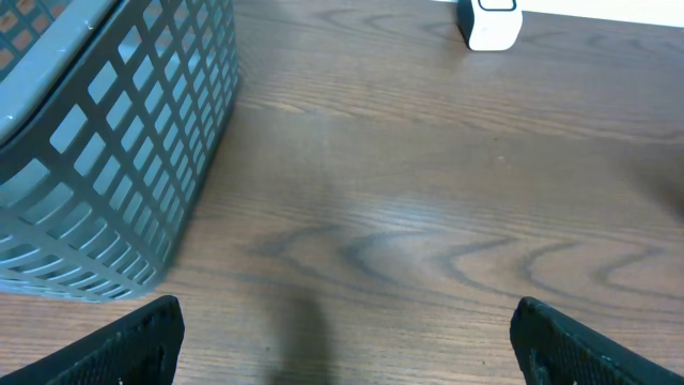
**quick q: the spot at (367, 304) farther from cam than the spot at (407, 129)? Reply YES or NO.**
NO

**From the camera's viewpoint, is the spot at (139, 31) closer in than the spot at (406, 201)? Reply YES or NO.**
YES

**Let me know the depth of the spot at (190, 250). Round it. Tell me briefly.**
The range from the camera to the spot at (190, 250) is 39 cm.

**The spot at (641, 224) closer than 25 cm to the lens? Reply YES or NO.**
NO

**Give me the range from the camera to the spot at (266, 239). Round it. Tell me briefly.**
The camera is separated from the spot at (266, 239) by 41 cm.

